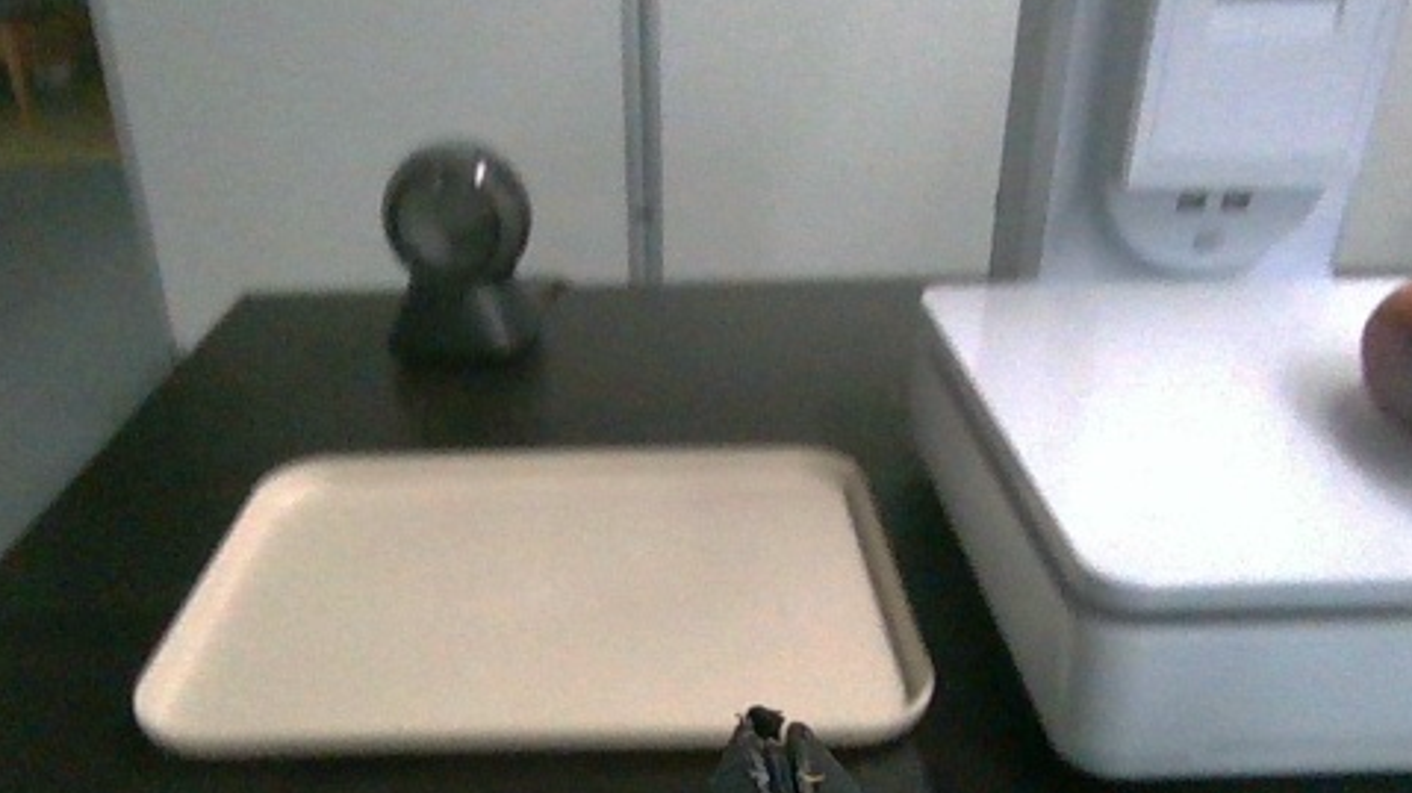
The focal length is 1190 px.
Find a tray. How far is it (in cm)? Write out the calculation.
Location: (499, 599)
Edge pixels: (185, 606), (901, 594)
Size in the image = sqrt((901 - 185)^2 + (606 - 594)^2) = 716 px
True size ≈ 30.3 cm
Depth = focal length * true size / size in the image = 1190 * 30.3 / 716 = 50.4 cm
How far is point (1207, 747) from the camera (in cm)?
38.0
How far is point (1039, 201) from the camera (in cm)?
66.9
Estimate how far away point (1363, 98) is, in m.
0.594
